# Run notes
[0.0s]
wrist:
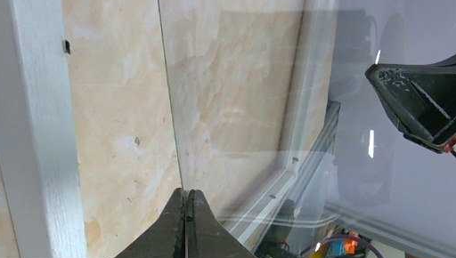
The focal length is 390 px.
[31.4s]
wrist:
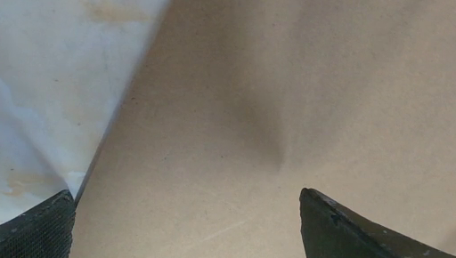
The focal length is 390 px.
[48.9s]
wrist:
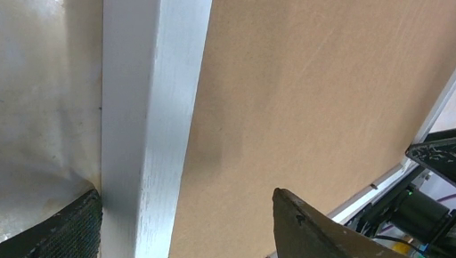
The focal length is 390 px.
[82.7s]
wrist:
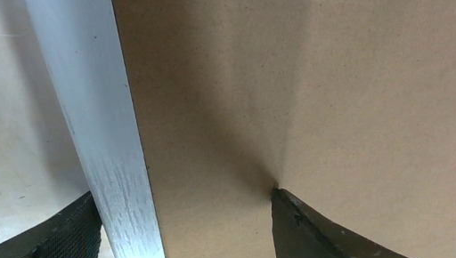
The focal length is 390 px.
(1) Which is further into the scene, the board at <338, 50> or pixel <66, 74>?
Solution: In this photo, of the board at <338, 50> and pixel <66, 74>, the more distant one is the board at <338, 50>.
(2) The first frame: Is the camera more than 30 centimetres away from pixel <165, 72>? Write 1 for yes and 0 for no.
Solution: 0
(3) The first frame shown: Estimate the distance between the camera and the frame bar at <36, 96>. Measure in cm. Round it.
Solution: The frame bar at <36, 96> lies at roughly 12 centimetres from the camera.
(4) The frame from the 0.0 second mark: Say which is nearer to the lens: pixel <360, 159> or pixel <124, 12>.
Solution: Of pixel <124, 12> and pixel <360, 159>, the one nearer the lens is pixel <124, 12>.
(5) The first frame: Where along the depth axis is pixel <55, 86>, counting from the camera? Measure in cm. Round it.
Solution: Pixel <55, 86> has a depth from the camera of 12 centimetres.
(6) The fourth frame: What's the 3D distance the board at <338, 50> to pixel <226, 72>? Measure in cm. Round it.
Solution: The Euclidean distance from the board at <338, 50> to pixel <226, 72> measures 4 centimetres.
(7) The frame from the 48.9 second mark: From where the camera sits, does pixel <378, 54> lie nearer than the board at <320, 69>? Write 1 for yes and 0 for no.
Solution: 0
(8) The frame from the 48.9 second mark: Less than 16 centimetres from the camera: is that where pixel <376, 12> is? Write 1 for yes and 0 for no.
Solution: 0
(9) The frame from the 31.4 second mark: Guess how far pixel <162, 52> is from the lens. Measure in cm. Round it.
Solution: Relative to the camera, pixel <162, 52> sits at a depth of 12 centimetres.
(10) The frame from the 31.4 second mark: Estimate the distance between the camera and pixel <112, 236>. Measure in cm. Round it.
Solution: The distance between the lens and pixel <112, 236> is 16 centimetres.
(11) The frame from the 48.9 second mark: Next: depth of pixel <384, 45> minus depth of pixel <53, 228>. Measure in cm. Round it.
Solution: Pixel <384, 45> is more remote from the camera than pixel <53, 228> by 14 centimetres.
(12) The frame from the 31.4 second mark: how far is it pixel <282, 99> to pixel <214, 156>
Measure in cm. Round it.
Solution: distance from pixel <282, 99> to pixel <214, 156> is roughly 3 centimetres
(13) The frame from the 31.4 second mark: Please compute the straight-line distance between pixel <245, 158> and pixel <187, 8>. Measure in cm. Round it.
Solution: Going straight from pixel <245, 158> to pixel <187, 8> covers 7 centimetres.
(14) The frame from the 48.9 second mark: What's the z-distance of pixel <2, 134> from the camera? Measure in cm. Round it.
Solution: Pixel <2, 134> sits 11 centimetres from the camera.
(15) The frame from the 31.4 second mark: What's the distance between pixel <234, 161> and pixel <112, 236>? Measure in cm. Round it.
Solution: The segment joining pixel <234, 161> and pixel <112, 236> has a length of 6 centimetres.
